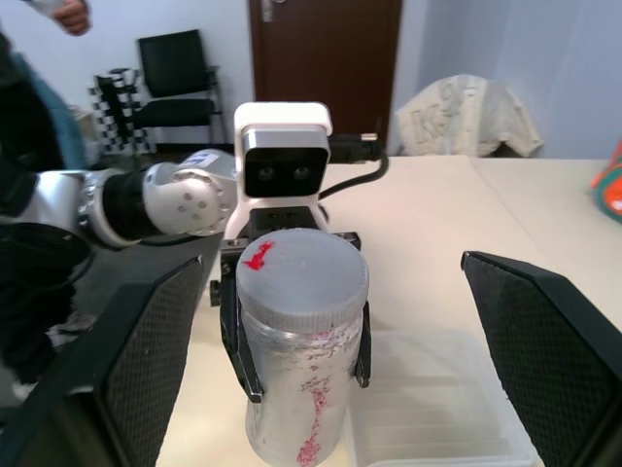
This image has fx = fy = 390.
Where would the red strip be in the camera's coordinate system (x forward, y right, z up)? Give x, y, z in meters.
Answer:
(0.135, -0.017, -0.011)
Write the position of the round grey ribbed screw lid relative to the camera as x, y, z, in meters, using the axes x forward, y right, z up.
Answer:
(0.129, 0.000, -0.015)
